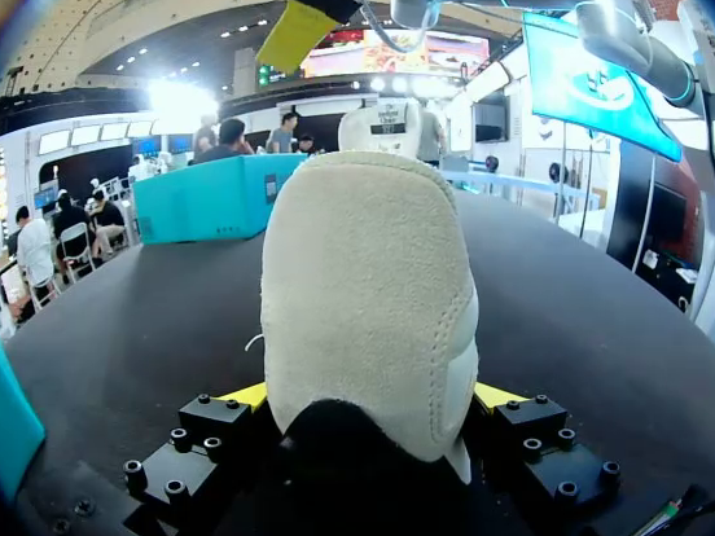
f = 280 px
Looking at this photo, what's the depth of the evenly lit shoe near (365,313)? Approximately 0.05 meters.
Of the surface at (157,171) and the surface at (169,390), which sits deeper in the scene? The surface at (157,171) is the farther one.
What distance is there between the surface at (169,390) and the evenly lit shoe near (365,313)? Somewhere around 0.17 meters.
